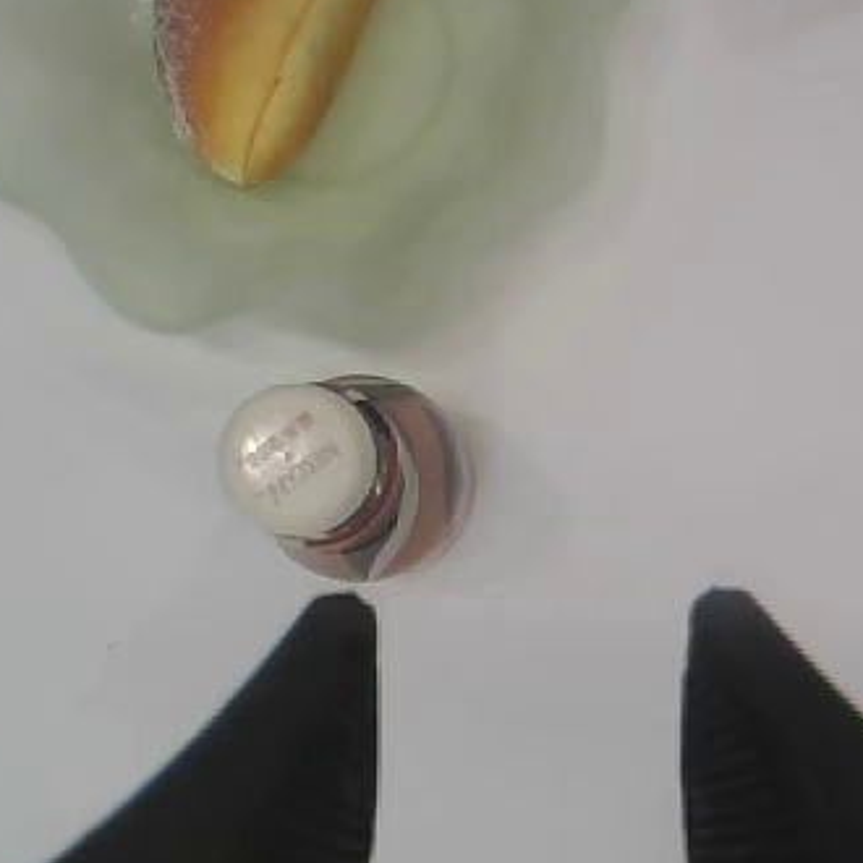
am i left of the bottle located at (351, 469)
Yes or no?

no

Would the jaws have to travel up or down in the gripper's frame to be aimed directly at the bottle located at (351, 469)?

down

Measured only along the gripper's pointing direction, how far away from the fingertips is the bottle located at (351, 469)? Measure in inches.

5.5 inches

